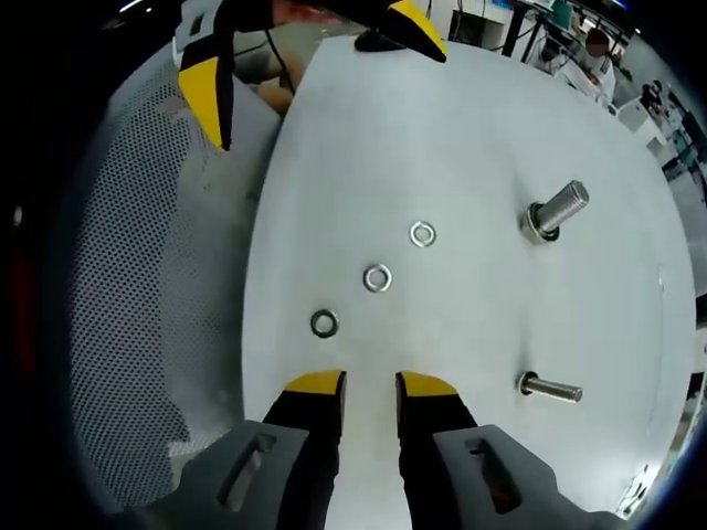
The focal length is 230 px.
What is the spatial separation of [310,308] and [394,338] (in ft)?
0.190

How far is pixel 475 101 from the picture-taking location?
199 mm

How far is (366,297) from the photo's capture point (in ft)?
0.496

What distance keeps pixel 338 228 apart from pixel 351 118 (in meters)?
0.121

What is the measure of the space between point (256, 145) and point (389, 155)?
0.408ft

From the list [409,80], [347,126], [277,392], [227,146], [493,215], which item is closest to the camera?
[227,146]

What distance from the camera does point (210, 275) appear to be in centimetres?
15.5

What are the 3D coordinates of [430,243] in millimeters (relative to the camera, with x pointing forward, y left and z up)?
(158, -47, 19)

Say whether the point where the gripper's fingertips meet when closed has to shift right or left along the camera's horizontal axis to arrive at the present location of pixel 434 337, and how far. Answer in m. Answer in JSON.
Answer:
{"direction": "right", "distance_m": 0.043}

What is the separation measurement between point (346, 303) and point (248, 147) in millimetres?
164

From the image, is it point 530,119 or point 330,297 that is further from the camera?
point 530,119

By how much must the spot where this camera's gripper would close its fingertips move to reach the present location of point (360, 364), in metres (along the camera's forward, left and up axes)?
(0.015, 0.005, 0.002)

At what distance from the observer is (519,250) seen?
6.03 inches

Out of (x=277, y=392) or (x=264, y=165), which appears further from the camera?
(x=264, y=165)

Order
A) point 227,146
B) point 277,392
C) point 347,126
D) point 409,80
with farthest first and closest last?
point 409,80, point 347,126, point 277,392, point 227,146

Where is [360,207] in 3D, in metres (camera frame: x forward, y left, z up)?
(0.167, 0.001, 0.046)

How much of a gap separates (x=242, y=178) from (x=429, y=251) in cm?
16.6

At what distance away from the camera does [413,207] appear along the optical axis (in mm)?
166

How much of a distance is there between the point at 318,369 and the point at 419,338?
68mm

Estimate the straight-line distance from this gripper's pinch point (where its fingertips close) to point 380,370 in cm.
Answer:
1.6

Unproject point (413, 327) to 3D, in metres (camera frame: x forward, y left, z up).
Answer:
(0.145, -0.033, -0.037)

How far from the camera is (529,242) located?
154 millimetres

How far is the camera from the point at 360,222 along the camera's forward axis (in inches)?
6.47

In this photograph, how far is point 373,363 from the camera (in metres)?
0.140

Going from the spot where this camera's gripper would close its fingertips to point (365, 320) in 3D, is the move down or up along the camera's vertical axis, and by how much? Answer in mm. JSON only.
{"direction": "up", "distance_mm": 30}

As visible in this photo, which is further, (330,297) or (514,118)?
(514,118)

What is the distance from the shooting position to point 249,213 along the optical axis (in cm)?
18.3
